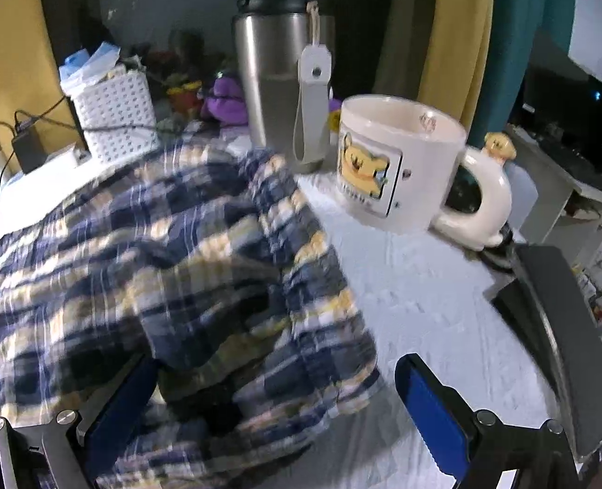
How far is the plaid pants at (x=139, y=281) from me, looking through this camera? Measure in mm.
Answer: 101
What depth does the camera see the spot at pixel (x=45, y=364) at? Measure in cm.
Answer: 8.5
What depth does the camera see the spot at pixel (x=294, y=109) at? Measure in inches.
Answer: 8.4
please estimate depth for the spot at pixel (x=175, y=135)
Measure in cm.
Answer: 32.1
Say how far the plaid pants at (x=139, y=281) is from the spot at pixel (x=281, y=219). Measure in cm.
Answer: 6.4
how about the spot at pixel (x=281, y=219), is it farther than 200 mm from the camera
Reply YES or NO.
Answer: NO
